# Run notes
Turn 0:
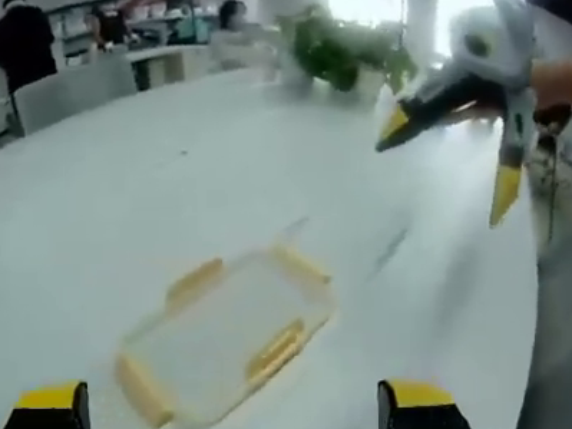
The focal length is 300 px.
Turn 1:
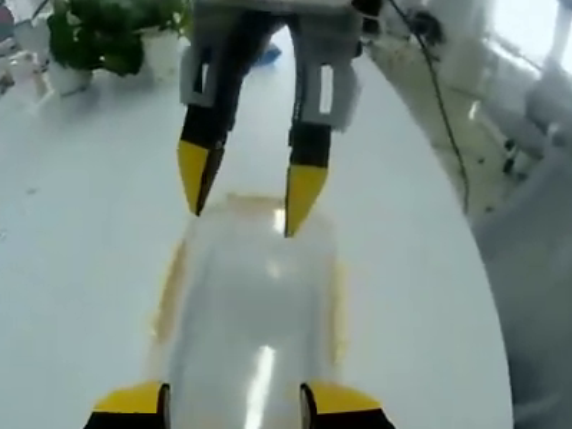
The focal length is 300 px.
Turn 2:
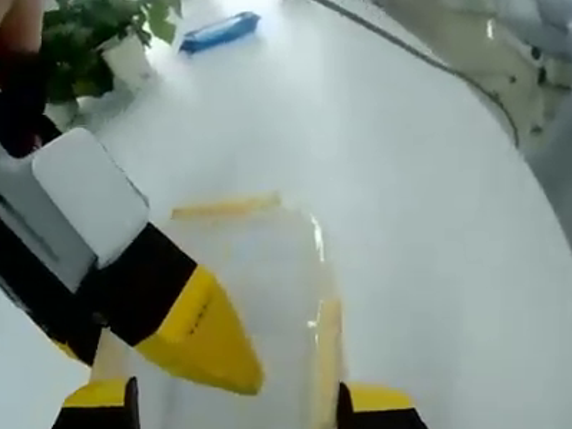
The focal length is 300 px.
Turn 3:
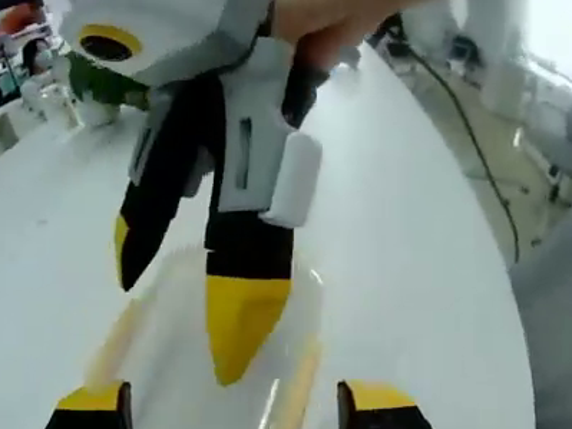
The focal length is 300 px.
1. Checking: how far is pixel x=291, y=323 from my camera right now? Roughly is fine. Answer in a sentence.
Pixel x=291, y=323 sits 23 cm from the camera.
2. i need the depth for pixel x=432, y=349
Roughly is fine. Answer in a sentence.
In camera coordinates, pixel x=432, y=349 has a depth of 21 cm.
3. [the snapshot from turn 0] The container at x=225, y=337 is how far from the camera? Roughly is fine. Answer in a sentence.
The distance from the camera to the container at x=225, y=337 is 23 cm.
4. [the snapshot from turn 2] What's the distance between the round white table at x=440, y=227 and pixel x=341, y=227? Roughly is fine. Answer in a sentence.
The actual distance between the round white table at x=440, y=227 and pixel x=341, y=227 is close to 8 cm.
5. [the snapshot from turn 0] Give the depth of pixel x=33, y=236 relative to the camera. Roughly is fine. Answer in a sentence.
The distance between the lens and pixel x=33, y=236 is 31 cm.
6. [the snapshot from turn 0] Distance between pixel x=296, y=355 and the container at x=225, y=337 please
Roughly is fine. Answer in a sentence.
The real-world distance between pixel x=296, y=355 and the container at x=225, y=337 is approximately 6 cm.
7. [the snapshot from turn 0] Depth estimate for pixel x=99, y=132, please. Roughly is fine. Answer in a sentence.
The range from the camera to pixel x=99, y=132 is 62 cm.
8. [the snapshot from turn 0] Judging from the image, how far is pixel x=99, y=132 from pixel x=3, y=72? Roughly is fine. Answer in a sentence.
The distance from pixel x=99, y=132 to pixel x=3, y=72 is 172 cm.
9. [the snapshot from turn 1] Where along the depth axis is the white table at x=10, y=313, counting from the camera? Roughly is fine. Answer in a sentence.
The distance from the camera to the white table at x=10, y=313 comes out to 20 cm.
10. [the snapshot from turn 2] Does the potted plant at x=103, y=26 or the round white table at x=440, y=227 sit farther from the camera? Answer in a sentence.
Given the potted plant at x=103, y=26 and the round white table at x=440, y=227, the farther one from the lens is the potted plant.
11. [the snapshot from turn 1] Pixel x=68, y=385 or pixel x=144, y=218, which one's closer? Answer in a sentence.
Looking at pixel x=144, y=218 and pixel x=68, y=385, what sits nearer the lens is pixel x=68, y=385.
